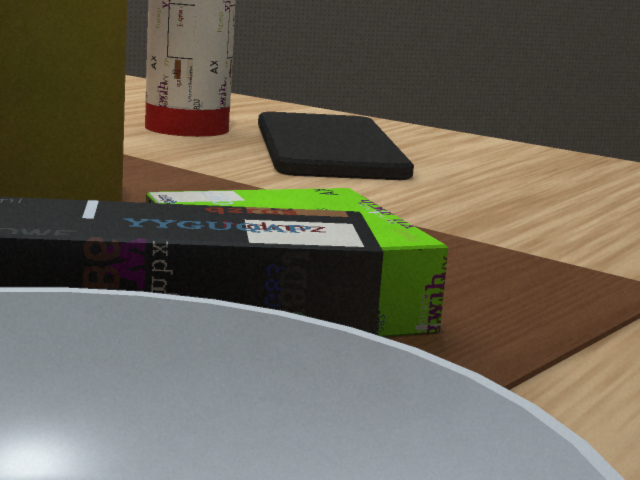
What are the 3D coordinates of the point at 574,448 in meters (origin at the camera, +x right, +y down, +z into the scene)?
(0.042, 0.034, 0.195)

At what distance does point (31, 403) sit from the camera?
242 mm

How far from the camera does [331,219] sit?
0.311m

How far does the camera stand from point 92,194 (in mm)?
448

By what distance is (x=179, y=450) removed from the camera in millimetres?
238

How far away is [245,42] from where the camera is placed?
10.651 feet

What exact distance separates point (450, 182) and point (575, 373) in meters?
0.251

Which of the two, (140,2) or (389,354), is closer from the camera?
(389,354)

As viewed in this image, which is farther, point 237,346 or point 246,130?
point 246,130

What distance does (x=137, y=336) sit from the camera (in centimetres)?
25.2

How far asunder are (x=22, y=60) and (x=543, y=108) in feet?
10.931

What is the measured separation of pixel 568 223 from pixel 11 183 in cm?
23.7

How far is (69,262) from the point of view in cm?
27.9

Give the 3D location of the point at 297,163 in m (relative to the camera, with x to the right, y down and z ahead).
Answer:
(-0.011, -0.037, 0.568)

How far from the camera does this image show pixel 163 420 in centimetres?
24.2

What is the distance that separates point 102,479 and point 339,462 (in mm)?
47

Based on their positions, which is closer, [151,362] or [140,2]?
[151,362]
